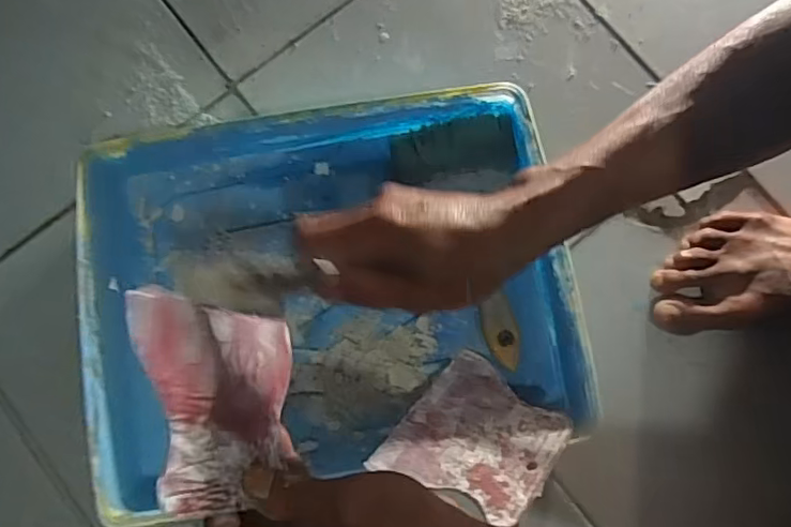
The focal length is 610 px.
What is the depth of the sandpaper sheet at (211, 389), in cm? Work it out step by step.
Edges: (174, 291), (174, 520)
Physical span ≈ 12.6 cm
Span in pixels = 520 − 291 = 229 px
Depth = focal length × physical span / span in pixels = 610 × 12.6 / 229 = 33.6 cm
